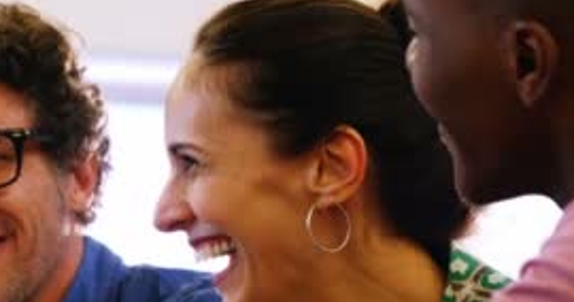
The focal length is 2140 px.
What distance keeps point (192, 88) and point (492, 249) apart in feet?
3.89

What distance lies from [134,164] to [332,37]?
3.55m

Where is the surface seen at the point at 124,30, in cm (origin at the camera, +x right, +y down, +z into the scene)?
(-41, -30, 535)

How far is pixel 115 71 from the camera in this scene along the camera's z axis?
5400 mm

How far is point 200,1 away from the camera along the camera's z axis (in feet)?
18.0

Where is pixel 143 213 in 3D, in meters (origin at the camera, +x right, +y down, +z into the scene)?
(-0.36, 0.16, 5.31)

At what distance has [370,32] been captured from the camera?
193 cm

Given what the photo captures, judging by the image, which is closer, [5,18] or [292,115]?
[292,115]

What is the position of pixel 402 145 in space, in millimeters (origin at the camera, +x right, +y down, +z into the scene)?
(106, -5, 1950)

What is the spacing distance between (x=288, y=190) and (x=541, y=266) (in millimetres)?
927

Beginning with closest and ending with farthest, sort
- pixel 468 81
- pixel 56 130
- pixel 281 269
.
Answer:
1. pixel 468 81
2. pixel 281 269
3. pixel 56 130

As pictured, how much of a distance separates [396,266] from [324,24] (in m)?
0.23

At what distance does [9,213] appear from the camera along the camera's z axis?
259 cm

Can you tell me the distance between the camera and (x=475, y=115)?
1125 mm

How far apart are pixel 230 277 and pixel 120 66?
11.5 ft

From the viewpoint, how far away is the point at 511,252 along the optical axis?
11.5ft

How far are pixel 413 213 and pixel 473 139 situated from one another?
0.84 m

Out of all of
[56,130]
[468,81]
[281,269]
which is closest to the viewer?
[468,81]

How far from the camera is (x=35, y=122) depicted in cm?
268

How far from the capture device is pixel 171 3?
5.43 m

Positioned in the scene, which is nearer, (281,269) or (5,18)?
(281,269)

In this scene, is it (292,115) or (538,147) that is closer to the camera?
(538,147)

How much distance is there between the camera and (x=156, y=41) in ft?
17.7
